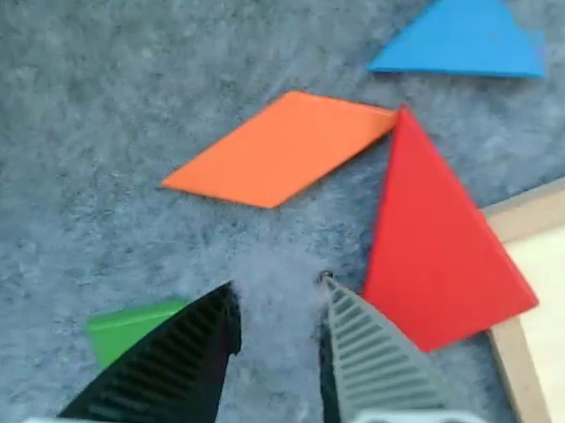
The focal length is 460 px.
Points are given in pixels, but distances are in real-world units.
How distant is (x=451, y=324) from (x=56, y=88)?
141mm

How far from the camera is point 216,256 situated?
152 mm

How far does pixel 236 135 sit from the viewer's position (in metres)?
0.131

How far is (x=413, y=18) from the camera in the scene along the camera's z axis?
0.425ft

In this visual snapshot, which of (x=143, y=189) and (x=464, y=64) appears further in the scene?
(x=143, y=189)

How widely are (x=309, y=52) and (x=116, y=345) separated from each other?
0.112 metres

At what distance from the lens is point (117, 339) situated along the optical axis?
0.152 m

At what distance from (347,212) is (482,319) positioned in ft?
0.170

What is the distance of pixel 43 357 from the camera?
166 millimetres

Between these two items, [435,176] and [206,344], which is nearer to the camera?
[206,344]

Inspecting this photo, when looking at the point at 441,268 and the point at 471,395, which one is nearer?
the point at 441,268

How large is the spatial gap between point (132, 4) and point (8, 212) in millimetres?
78

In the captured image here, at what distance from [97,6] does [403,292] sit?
12.3 centimetres

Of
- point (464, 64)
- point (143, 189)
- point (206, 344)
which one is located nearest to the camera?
point (206, 344)

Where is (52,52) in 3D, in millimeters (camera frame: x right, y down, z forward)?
(-68, -47, 135)

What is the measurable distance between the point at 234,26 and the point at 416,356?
0.099 meters

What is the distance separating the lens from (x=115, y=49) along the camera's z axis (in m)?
0.135

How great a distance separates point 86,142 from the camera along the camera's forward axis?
143 millimetres

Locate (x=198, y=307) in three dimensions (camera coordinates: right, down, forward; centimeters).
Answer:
(-2.1, 2.4, 11.4)

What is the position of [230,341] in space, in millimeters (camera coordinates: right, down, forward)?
(-14, 34, 119)

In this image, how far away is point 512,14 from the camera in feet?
0.422

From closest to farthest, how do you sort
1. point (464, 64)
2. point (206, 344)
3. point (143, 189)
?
1. point (206, 344)
2. point (464, 64)
3. point (143, 189)

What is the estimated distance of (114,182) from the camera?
0.479 ft
